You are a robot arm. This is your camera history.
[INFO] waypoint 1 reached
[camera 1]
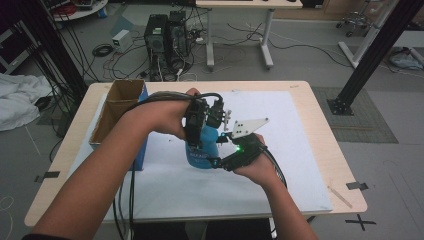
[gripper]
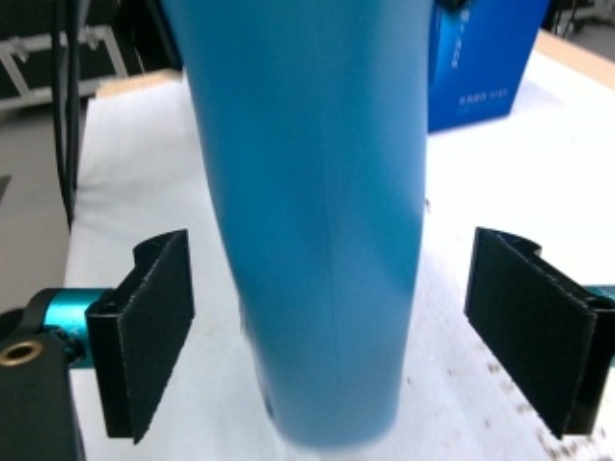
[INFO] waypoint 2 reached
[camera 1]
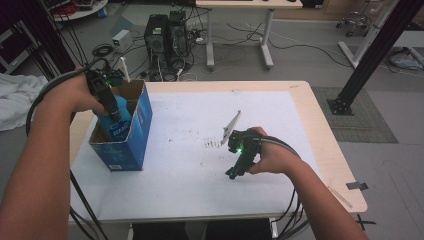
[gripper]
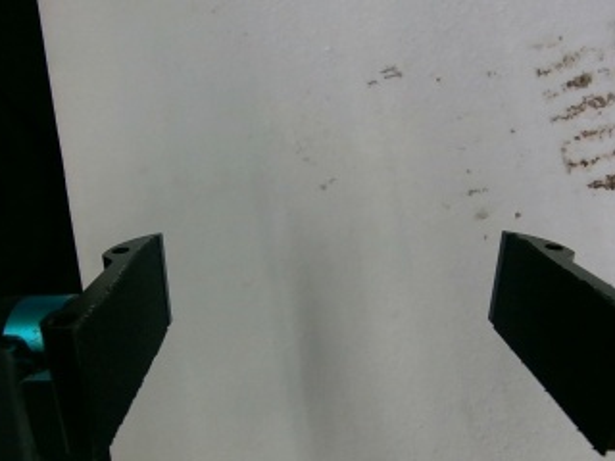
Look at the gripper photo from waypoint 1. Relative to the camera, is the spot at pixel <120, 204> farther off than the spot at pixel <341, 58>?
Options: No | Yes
Yes
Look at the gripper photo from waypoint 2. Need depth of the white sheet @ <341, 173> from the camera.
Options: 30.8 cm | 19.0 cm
19.0 cm
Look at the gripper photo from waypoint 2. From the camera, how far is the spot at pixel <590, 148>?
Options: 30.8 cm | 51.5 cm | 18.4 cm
18.4 cm
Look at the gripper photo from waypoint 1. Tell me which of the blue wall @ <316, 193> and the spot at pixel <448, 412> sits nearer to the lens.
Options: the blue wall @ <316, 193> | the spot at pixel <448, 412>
the blue wall @ <316, 193>
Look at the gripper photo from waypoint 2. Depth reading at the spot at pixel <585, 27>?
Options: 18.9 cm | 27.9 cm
18.9 cm
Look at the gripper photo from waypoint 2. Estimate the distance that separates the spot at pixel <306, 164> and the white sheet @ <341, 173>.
1.6 cm
